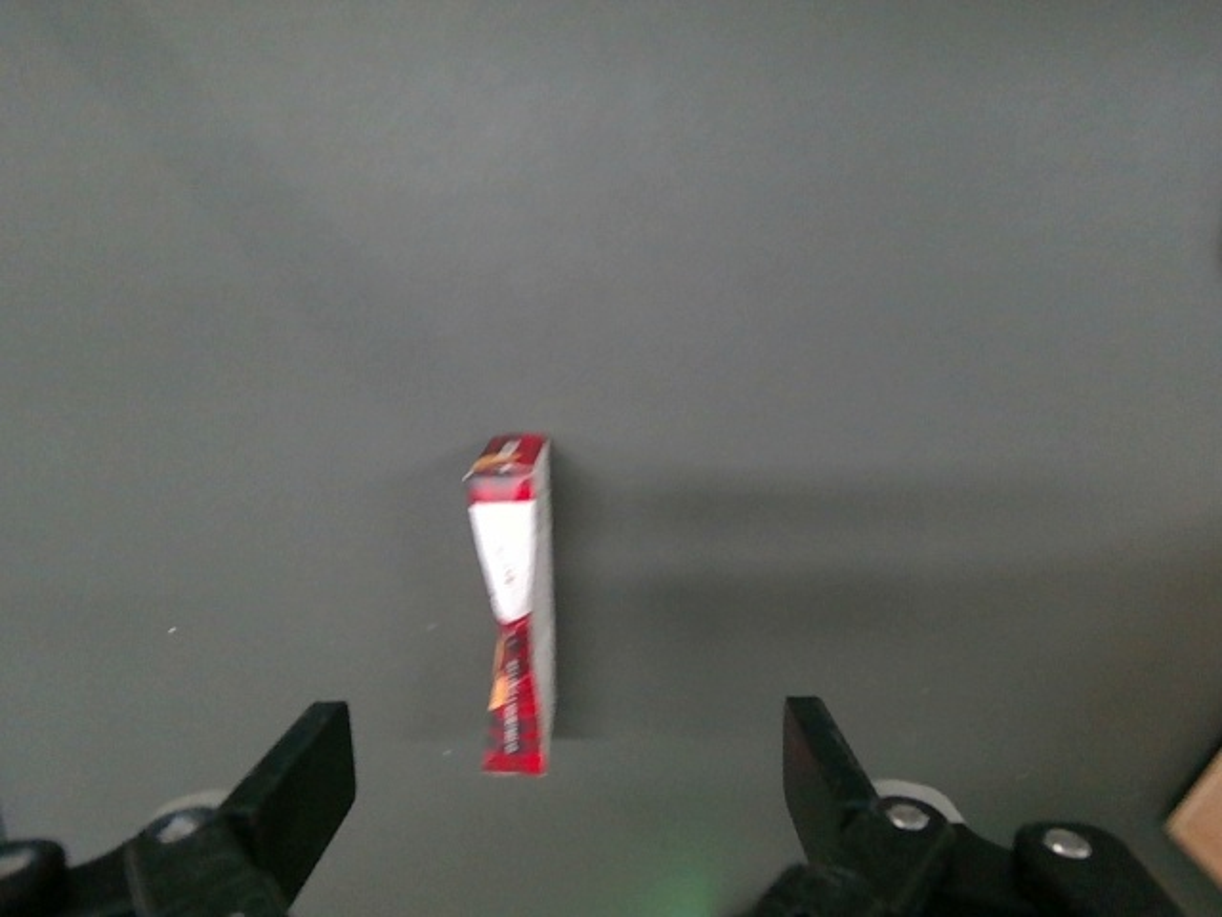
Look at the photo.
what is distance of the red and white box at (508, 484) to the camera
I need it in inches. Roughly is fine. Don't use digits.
seventeen inches
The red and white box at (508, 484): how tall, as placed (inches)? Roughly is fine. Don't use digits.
four inches
